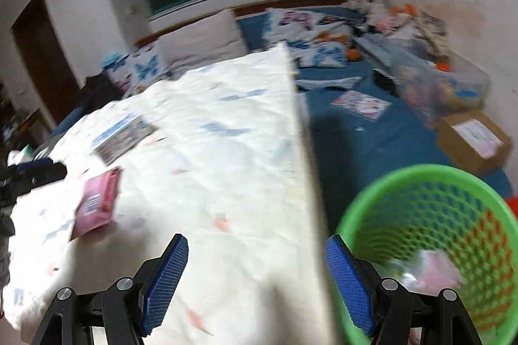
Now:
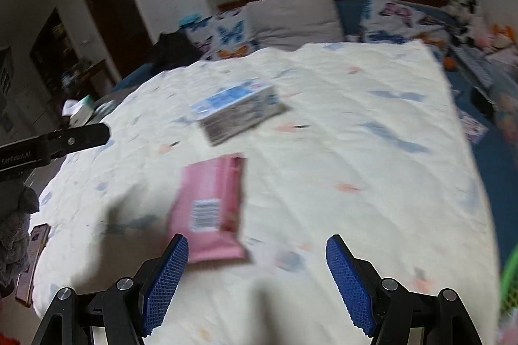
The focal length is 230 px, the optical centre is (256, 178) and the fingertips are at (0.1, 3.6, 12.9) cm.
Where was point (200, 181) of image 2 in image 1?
[91, 187]
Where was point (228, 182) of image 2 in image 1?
[106, 185]
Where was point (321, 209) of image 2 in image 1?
[161, 189]
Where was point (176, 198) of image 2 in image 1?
[79, 200]
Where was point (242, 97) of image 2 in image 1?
[120, 127]
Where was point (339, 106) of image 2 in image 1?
[191, 117]
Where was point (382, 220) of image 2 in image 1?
[198, 186]
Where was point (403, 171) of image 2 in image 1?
[221, 151]
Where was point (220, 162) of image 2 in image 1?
[104, 173]
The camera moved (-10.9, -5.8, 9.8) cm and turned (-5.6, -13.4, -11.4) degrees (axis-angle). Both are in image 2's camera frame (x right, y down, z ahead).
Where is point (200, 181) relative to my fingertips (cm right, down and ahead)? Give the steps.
Match in image 1: (91, 187)
Lens distortion: too large to triangulate
Estimated depth ≈ 21.0 cm
Right of the camera ≈ -5.3 cm
Down from the camera ≈ 0.4 cm
Offset = (right, down, depth) − fingertips = (-5.3, 0.4, 21.0) − (0.1, 3.6, 12.9) = (-5.4, -3.2, 8.1) cm
Between the fingers? no
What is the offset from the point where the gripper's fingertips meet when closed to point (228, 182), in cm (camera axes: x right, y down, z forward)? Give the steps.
Match in image 1: (106, 185)
Lens distortion: too large to triangulate
Estimated depth ≈ 20.8 cm
Right of the camera = (x − centre x) × depth / focal length = (228 − 256) × 20.8 / 230 = -2.5 cm
Down from the camera = (y − centre y) × depth / focal length = (182 − 178) × 20.8 / 230 = 0.4 cm
Offset = (right, down, depth) − fingertips = (-2.5, 0.4, 20.8) − (0.1, 3.6, 12.9) = (-2.6, -3.2, 7.9) cm
Between the fingers? no
